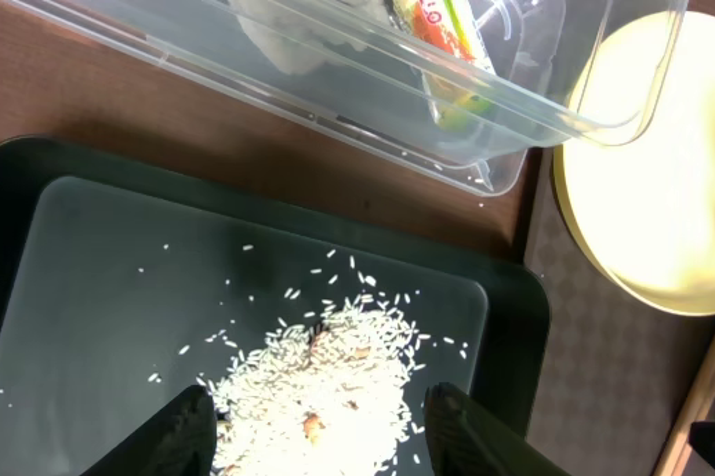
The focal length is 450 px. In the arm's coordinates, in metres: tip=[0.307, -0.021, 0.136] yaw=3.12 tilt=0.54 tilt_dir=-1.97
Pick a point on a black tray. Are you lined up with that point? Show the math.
Black tray: pixel (58, 323)
Where the gripper would land: (253, 325)
Gap right in the picture ≈ -0.094 m
Gap up in the picture ≈ 0.002 m
Picture right, in the arm's axes = (cos(yaw), sin(yaw)) = (cos(3.12), sin(3.12)) = (-1.000, 0.022)
Picture up, in the arm's axes = (-sin(yaw), cos(yaw)) = (-0.022, -1.000)
Move = gap right × picture right + gap up × picture up = -0.094 × (-1.000, 0.022) + 0.002 × (-0.022, -1.000) = (0.094, -0.004) m
Target = tip + move = (0.307, -0.021) + (0.094, -0.004) = (0.401, -0.025) m
Length of the move = √(0.094² + (-0.004)²) = 0.094 m
Lined up (within 0.02 m)? 0.094 ≥ 0.02, so no
